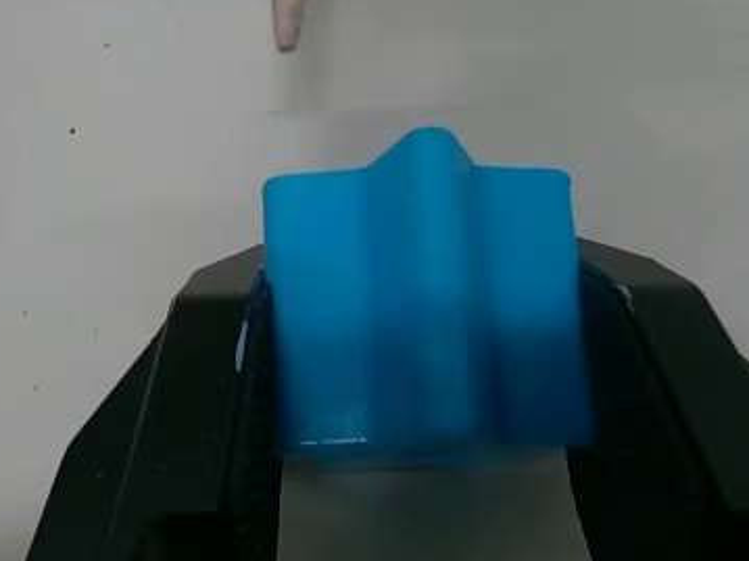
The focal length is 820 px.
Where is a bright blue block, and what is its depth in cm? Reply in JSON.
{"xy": [424, 311], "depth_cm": 7.3}
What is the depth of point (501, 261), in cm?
8.0
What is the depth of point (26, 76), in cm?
11.5
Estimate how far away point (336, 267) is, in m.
0.08
